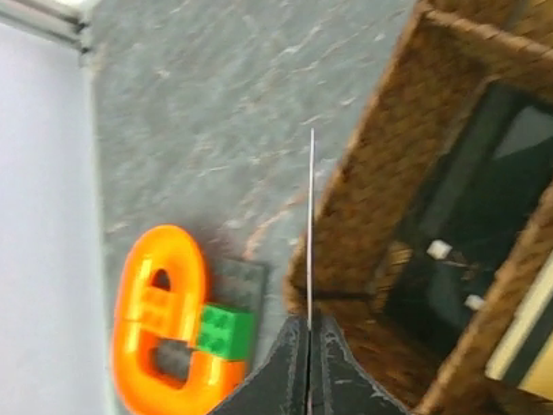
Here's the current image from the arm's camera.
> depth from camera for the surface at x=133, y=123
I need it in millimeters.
537 millimeters.
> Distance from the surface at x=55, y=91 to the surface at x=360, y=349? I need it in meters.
0.500 meters.
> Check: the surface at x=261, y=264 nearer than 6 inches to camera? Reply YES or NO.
NO.
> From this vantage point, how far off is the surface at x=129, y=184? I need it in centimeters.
52.9 centimeters.
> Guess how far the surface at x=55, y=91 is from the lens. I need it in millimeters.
646 millimeters.
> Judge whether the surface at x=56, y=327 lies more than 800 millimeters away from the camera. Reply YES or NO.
NO.
